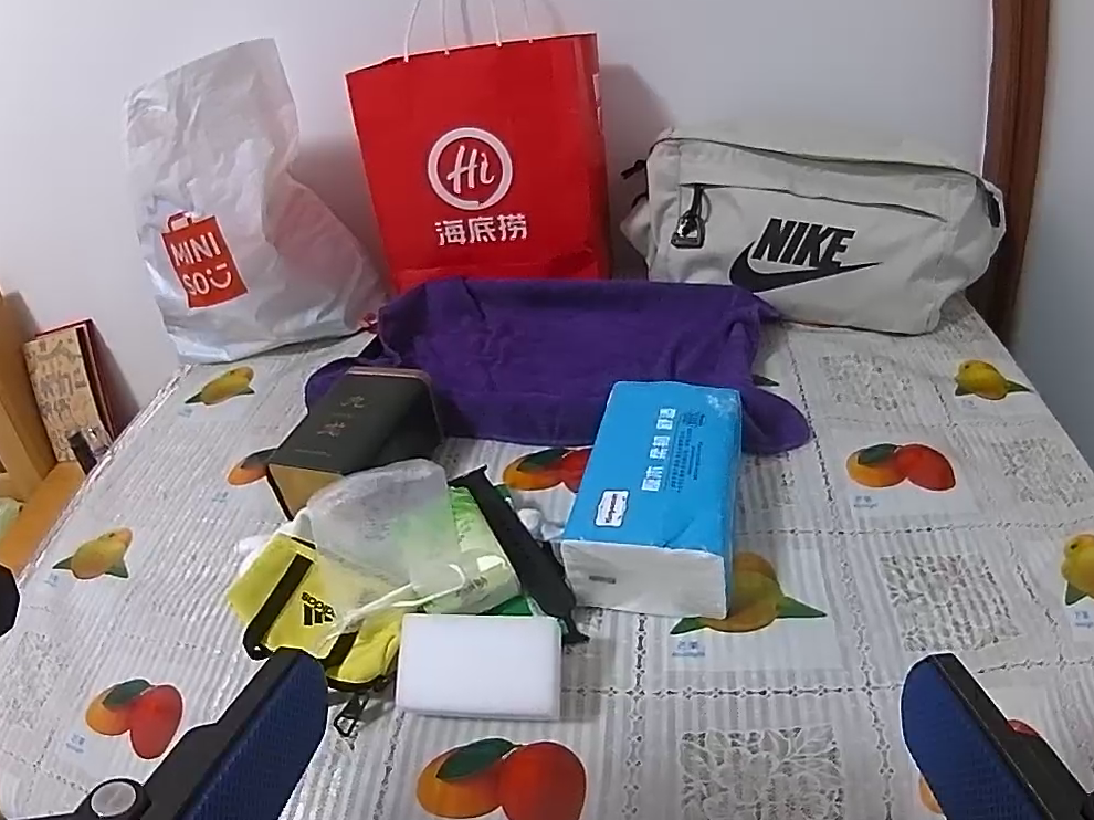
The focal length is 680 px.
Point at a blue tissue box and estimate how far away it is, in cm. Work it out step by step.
Location: (652, 519)
Endpoints: (578, 492), (734, 504)
Size in pixels = sqrt((734 - 578)^2 + (504 - 492)^2) = 156 px
True size: about 8.8 cm
Distance from the camera = focal length * true size / size in pixels = 680 * 8.8 / 156 = 38.4 cm
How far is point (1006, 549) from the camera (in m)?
0.40
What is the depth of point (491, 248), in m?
0.66
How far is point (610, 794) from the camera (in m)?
0.30
